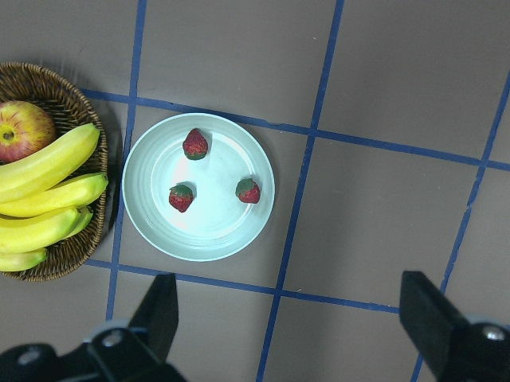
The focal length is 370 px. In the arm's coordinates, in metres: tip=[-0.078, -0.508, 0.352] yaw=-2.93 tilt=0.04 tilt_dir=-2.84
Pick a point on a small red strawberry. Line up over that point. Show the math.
Small red strawberry: pixel (195, 146)
Going straight down, the gripper lands at: (267, 168)
Offset right in the picture ≈ -0.088 m
Offset up in the picture ≈ 0.031 m
Picture right, in the arm's axes = (cos(yaw), sin(yaw)) = (cos(-2.93), sin(-2.93)) = (-0.978, -0.210)
Picture up, in the arm's axes = (-sin(yaw), cos(yaw)) = (0.210, -0.978)
Move = offset right * picture right + offset up * picture up = -0.088 * (-0.978, -0.210) + 0.031 * (0.210, -0.978) = (0.093, -0.012) m
Target = tip + move = (-0.078, -0.508) + (0.093, -0.012) = (0.015, -0.520) m
Distance to move = sqrt(0.093^2 + (-0.012)^2) = 0.094 m
Already lined up (within 0.02 m)? 0.094 >= 0.02, so no
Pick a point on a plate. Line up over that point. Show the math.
Plate: pixel (218, 224)
Going straight down, the gripper lands at: (267, 168)
Offset right in the picture ≈ -0.068 m
Offset up in the picture ≈ -0.078 m
Picture right, in the arm's axes = (cos(yaw), sin(yaw)) = (cos(-2.93), sin(-2.93)) = (-0.978, -0.210)
Picture up, in the arm's axes = (-sin(yaw), cos(yaw)) = (0.210, -0.978)
Move = offset right * picture right + offset up * picture up = -0.068 * (-0.978, -0.210) + (-0.078) * (0.210, -0.978) = (0.050, 0.091) m
Target = tip + move = (-0.078, -0.508) + (0.050, 0.091) = (-0.028, -0.417) m
Distance to move = sqrt(0.050^2 + 0.091^2) = 0.104 m
Already lined up (within 0.02 m)? 0.104 >= 0.02, so no
